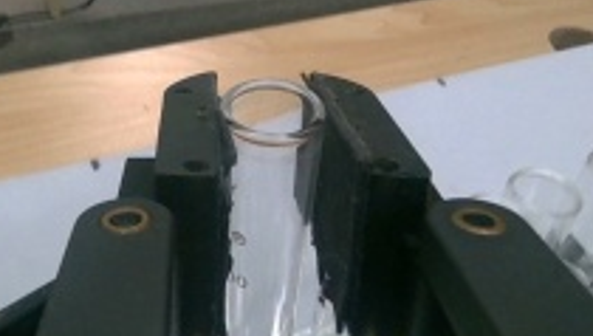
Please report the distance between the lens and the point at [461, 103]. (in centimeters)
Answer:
35.2
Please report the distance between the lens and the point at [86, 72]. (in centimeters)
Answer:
34.9
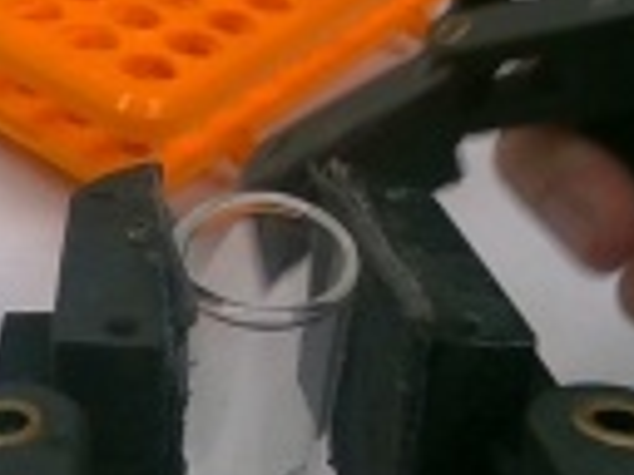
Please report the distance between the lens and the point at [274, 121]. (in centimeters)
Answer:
36.7
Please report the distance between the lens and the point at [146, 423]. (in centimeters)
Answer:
7.8
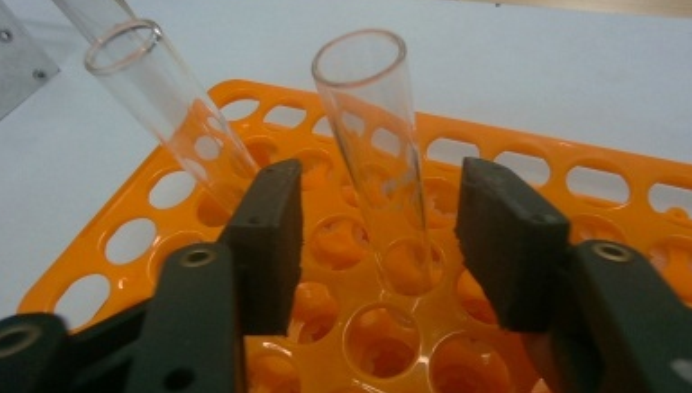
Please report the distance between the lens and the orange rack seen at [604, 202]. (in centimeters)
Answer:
11.7
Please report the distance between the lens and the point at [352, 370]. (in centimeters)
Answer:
9.7
